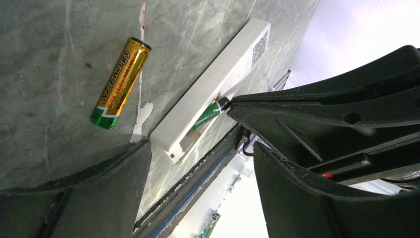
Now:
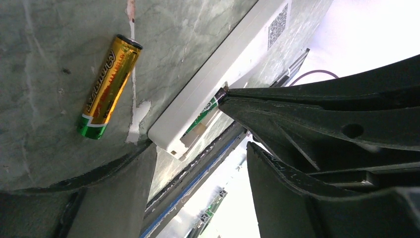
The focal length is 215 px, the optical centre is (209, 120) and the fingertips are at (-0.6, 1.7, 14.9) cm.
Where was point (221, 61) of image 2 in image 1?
[216, 72]
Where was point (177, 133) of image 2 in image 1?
[176, 134]
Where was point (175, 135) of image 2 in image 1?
[175, 136]
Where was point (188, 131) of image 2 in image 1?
[185, 136]
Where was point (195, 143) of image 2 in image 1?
[191, 149]
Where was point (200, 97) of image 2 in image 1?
[199, 104]
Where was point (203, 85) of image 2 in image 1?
[201, 93]
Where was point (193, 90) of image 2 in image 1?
[192, 97]
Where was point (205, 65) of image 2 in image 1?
[203, 74]
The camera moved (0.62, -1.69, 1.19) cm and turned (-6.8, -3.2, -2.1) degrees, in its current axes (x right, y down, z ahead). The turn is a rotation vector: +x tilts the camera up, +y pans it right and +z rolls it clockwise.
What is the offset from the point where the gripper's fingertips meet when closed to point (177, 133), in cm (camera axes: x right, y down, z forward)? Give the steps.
Match in image 1: (176, 134)
Lens distortion: small
Corrected for the turn = (176, 134) rotated by (6.8, 3.2, 2.1) degrees = (188, 107)
Disparity in y = 107 - 133 = -26 px
Pixels from centre = 107 - 120 = -13 px
Depth = (focal length * move down - pixels from centre * move ahead) / disparity = (215 * (-1.69) - (-13) * 1.19) / (-26) = (-363.35 - (-15.47)) / (-26) = -347.88 / (-26) = 13.4 cm
Right of the camera = (x - centre x) * depth / focal length = (177 - 209) * 13.4 / 215 = -2.0 cm
Down from the camera = (y - centre y) * depth / focal length = (133 - 120) * 13.4 / 215 = 0.8 cm
From the fingertips = (right, down, depth) - fingertips = (-2.0, 0.8, 13.4) - (-0.6, 1.7, 14.9) = (-1.4, -0.9, -1.5) cm
Between the fingers? maybe
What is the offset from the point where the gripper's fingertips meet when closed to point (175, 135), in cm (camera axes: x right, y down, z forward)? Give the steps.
Match in image 1: (175, 136)
Lens distortion: small
Corrected for the turn = (175, 136) rotated by (6.8, 3.2, 2.1) degrees = (187, 109)
Disparity in y = 109 - 135 = -26 px
Pixels from centre = 109 - 120 = -11 px
Depth = (focal length * move down - pixels from centre * move ahead) / disparity = (215 * (-1.69) - (-11) * 1.19) / (-26) = (-363.35 - (-13.09)) / (-26) = -350.26 / (-26) = 13.5 cm
Right of the camera = (x - centre x) * depth / focal length = (175 - 209) * 13.5 / 215 = -2.1 cm
Down from the camera = (y - centre y) * depth / focal length = (135 - 120) * 13.5 / 215 = 0.9 cm
From the fingertips = (right, down, depth) - fingertips = (-2.1, 0.9, 13.5) - (-0.6, 1.7, 14.9) = (-1.5, -0.8, -1.4) cm
Between the fingers? maybe
